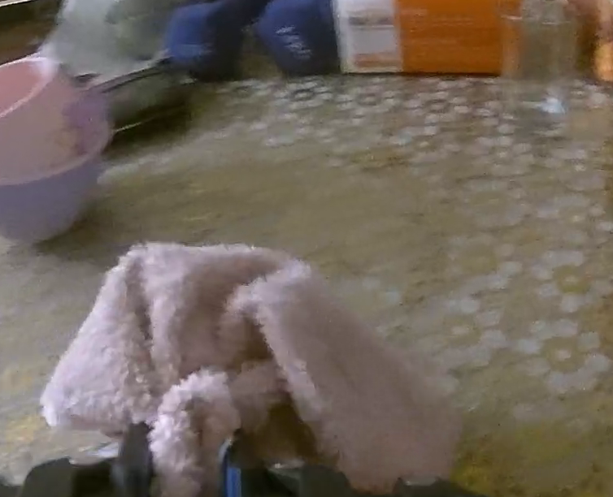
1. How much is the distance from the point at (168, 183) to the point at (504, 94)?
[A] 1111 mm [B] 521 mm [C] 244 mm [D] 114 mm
C
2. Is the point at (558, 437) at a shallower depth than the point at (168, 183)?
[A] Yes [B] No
A
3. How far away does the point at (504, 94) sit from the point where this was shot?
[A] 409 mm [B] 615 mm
A
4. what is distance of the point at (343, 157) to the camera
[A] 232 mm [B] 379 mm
B
